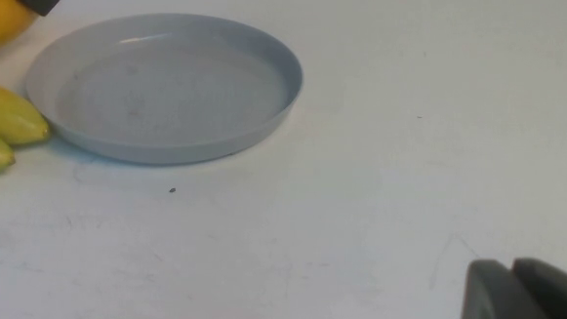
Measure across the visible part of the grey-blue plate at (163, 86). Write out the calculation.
Real size ≈ 19.7 cm
Edge pixels: (22, 89), (301, 89)
Apparent size = 301 - 22 = 279 px
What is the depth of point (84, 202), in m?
0.357
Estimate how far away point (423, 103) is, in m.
0.467
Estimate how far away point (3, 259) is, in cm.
32.0
